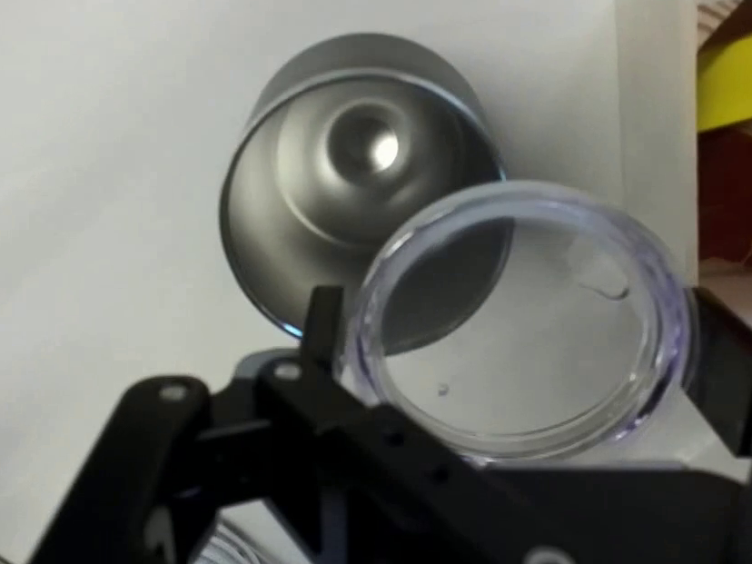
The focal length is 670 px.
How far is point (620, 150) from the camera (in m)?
0.284
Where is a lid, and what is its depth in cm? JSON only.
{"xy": [542, 379], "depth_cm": 32.2}
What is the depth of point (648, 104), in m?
0.245
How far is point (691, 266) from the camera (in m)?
0.237
